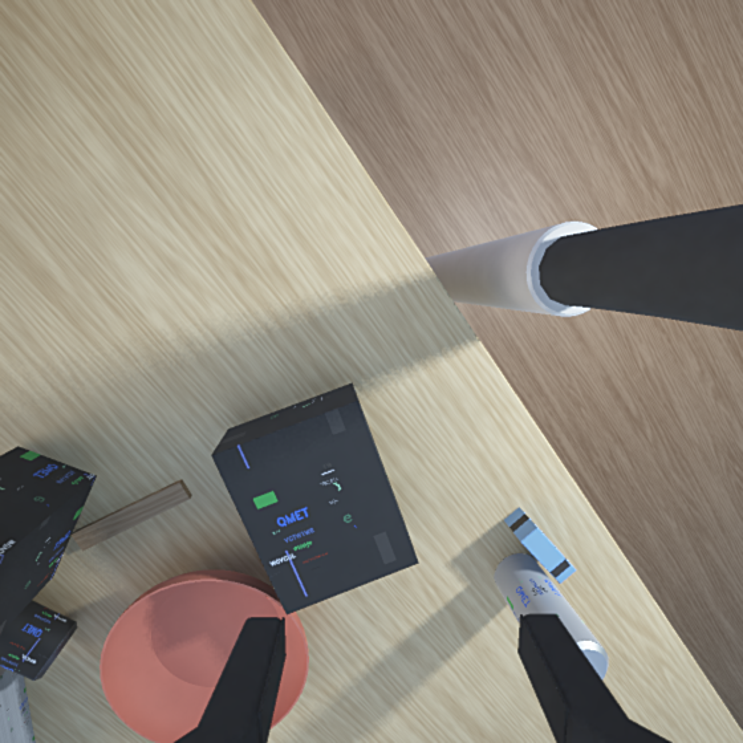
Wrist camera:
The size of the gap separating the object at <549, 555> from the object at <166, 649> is 23.7 cm.
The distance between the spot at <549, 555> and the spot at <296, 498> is 27.3 cm.
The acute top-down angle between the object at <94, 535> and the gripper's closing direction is 25°.
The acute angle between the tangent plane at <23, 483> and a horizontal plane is 90°.
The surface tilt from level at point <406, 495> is 0°.
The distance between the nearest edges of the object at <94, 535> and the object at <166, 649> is 6.1 cm.
